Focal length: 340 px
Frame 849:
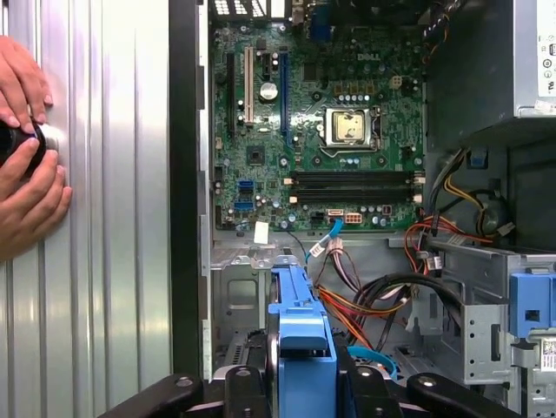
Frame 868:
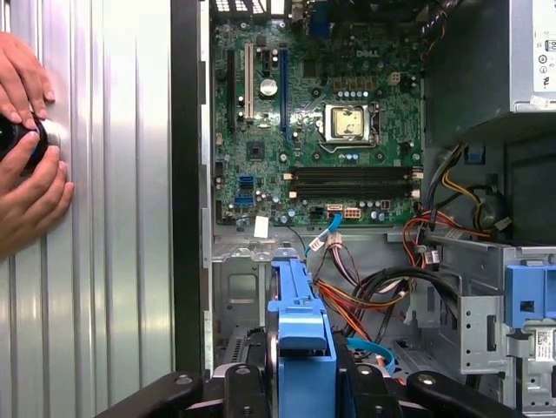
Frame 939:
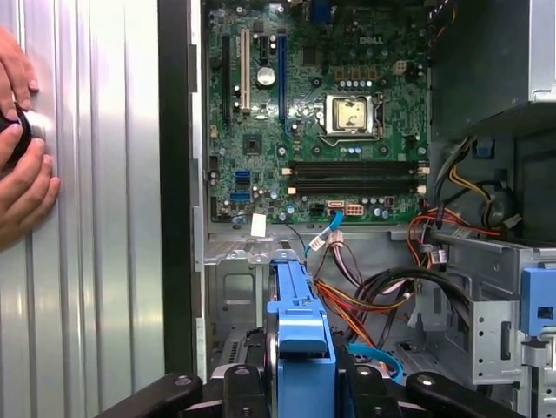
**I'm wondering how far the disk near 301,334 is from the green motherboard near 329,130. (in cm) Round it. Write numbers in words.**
Thirty centimetres

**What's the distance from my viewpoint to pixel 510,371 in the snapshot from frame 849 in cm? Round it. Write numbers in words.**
Twenty-six centimetres

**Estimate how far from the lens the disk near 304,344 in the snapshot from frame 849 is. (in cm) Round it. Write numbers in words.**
Thirteen centimetres

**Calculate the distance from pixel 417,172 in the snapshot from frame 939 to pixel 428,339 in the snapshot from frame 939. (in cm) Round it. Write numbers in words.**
Nineteen centimetres

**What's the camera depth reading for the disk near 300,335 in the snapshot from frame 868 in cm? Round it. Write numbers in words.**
Twelve centimetres

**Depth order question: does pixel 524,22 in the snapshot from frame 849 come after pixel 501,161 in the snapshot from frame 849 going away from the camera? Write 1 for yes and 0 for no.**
0

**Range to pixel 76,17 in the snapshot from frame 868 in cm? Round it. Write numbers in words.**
Forty-two centimetres

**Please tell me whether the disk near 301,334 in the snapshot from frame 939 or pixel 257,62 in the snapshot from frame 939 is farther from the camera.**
Pixel 257,62 in the snapshot from frame 939

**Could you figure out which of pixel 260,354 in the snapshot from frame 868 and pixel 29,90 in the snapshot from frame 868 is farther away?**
Pixel 29,90 in the snapshot from frame 868

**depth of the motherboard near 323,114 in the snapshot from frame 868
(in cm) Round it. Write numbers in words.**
Forty-one centimetres

